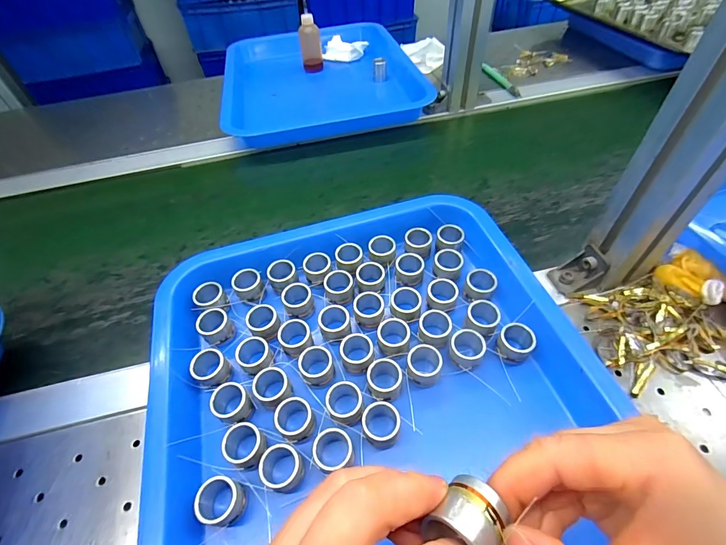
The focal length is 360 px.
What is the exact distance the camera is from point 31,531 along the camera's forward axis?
23.3cm

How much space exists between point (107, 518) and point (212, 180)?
14.29 inches

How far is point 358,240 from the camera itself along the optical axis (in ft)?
1.120

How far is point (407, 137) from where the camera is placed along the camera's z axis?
50.8cm

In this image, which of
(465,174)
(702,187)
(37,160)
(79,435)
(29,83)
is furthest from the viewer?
(37,160)

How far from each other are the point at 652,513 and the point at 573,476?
0.024 m

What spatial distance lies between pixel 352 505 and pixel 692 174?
276 millimetres

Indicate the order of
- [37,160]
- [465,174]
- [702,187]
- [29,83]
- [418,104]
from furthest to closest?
[37,160]
[29,83]
[418,104]
[465,174]
[702,187]

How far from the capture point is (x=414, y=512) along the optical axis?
125 mm

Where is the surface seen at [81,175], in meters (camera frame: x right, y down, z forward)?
(-0.375, -0.129, 0.487)

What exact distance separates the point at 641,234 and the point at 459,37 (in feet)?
1.149

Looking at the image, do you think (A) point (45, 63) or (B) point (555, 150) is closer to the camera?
(B) point (555, 150)

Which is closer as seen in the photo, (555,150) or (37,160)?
(555,150)

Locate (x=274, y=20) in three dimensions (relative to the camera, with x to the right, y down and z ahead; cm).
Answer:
(-33.9, -96.2, 139.0)

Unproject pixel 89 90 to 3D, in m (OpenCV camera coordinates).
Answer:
(-1.137, -0.756, 1.517)

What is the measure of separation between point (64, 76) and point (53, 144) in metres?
0.325

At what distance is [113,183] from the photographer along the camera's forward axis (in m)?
0.473

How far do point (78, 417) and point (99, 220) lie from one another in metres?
0.235

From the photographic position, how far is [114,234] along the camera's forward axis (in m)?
0.404

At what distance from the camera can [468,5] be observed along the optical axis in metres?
0.440

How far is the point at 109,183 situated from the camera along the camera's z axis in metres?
0.476

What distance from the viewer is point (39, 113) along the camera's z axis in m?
1.469

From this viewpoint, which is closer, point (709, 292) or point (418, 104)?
point (709, 292)
